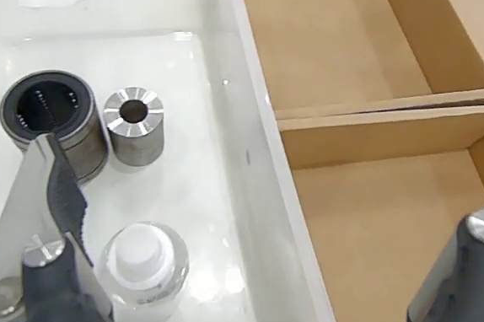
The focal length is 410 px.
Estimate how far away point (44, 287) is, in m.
0.077
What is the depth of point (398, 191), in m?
0.339
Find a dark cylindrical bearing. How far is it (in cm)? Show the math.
Pixel: (45, 102)
Endpoints: (7, 91), (107, 144)
Size in pixels = √((107 − 7)² + (144 − 91)²) = 113 px
Physical size ≈ 6.8 cm
Distance from the camera = focal length × physical size ÷ size in pixels = 410 × 6.8 ÷ 113 = 24.7 cm
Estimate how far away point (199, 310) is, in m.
0.266
